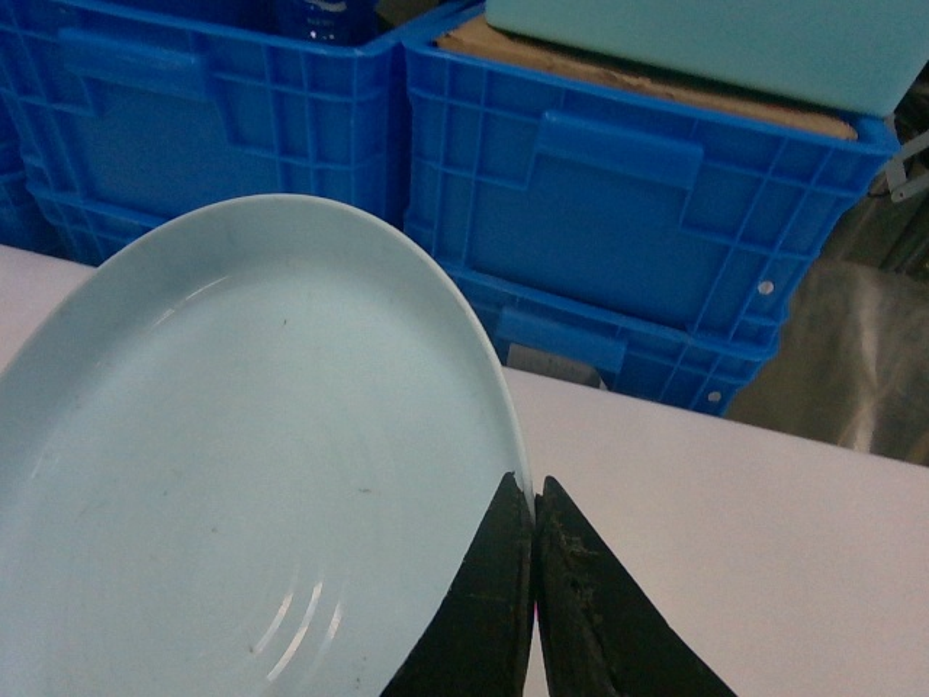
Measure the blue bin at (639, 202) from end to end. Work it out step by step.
Actual size ≈ 29.0 cm
Edge pixels: (412, 165), (827, 234)
Size in pixels = √((827 − 412)² + (234 − 165)²) = 421 px
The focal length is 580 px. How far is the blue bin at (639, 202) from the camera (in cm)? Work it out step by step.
Distance = focal length × actual size / size in pixels = 580 × 29.0 / 421 = 40.0 cm
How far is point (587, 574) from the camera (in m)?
0.075
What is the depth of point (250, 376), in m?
0.157
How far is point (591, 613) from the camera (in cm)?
6.9
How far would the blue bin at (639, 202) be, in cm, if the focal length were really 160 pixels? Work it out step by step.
Distance = focal length × actual size / size in pixels = 160 × 29.0 / 421 = 11.0 cm
